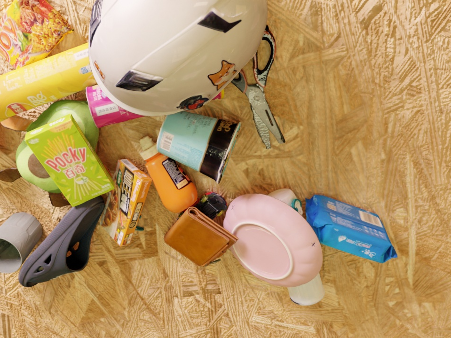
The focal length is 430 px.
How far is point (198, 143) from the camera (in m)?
0.67
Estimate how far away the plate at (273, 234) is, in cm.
76.0
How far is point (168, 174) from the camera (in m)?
0.75
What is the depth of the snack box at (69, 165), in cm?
72.9
